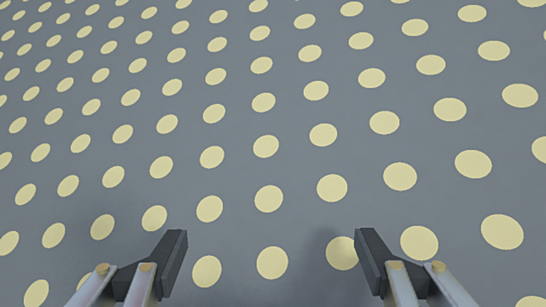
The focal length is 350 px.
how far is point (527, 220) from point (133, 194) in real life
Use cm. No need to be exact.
I get 22 centimetres.

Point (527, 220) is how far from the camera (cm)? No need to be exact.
16 centimetres from the camera.

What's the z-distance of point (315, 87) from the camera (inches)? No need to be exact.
9 inches, roughly.

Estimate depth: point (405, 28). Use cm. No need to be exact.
I'd estimate 24 centimetres.

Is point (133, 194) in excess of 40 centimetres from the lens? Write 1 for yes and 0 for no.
0

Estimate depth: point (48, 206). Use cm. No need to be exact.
It's 25 centimetres away.

